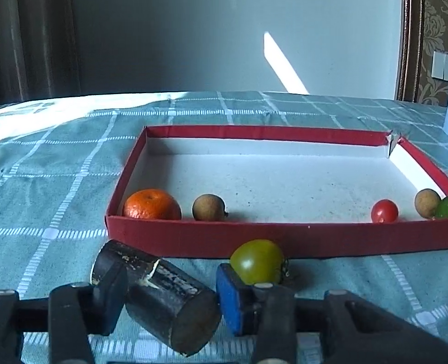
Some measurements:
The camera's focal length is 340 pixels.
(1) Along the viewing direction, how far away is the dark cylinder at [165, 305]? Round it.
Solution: 13 centimeters
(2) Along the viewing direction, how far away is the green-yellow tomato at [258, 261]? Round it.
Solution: 20 centimeters
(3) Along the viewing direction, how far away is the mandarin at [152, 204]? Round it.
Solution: 24 centimeters
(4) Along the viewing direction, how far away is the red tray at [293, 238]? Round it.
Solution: 23 centimeters
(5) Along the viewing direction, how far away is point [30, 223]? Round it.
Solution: 26 centimeters
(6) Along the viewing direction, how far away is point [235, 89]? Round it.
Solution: 122 centimeters
